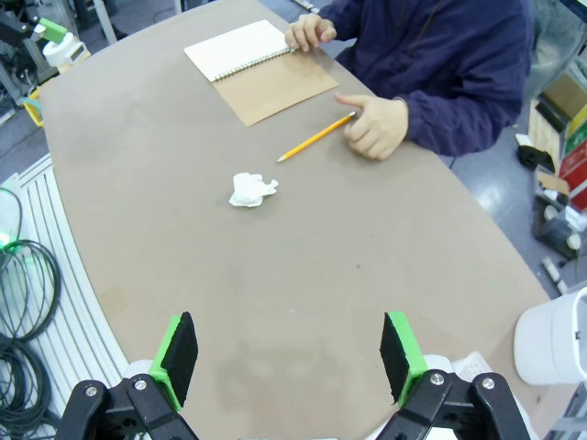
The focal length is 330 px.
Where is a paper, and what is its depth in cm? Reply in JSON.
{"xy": [249, 192], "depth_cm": 48.1}
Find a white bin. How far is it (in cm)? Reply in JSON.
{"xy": [551, 329], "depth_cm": 33.9}
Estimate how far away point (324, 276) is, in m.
0.456
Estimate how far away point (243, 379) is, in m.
0.397
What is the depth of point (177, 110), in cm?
56.3
